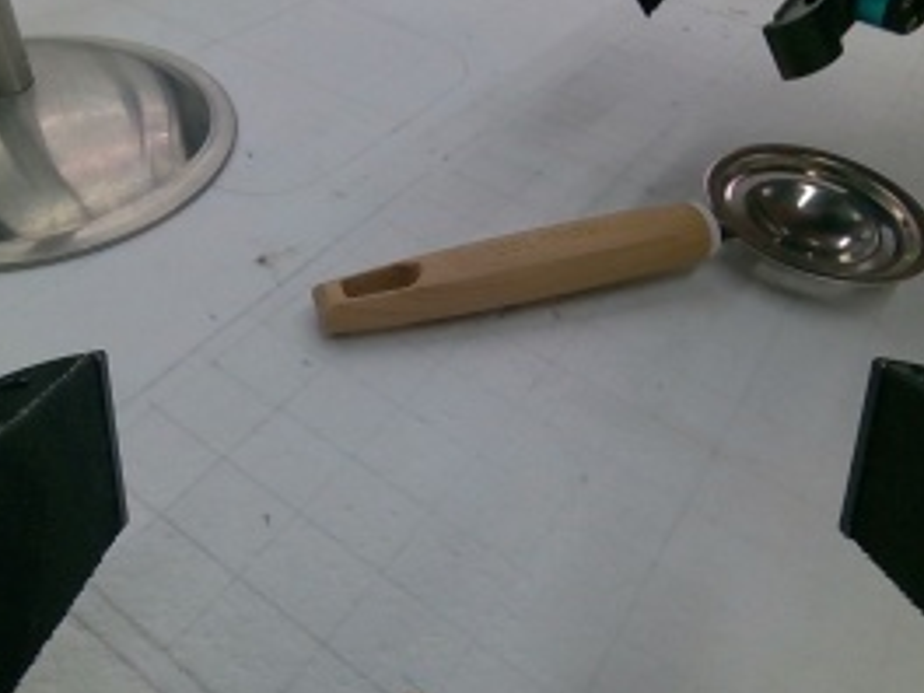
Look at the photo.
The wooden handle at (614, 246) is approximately 21mm in width.
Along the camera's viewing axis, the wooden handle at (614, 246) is 227mm out.
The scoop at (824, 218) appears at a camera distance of 260mm.
